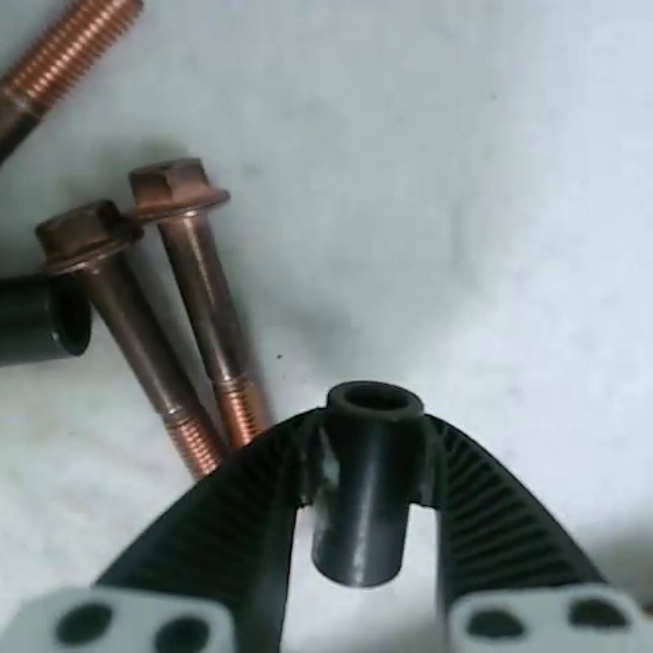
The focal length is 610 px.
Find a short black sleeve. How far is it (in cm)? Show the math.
Position in the image: (365, 491)
Endpoints: (362, 586), (379, 383)
Size in the image = √((379 − 362)² + (586 − 383)²) = 204 px
Real size ≈ 3.8 cm
Depth = focal length × real size / size in the image = 610 × 3.8 / 204 = 11.4 cm
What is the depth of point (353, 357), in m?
0.145
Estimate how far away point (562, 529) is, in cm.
9.2
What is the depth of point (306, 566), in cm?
15.9
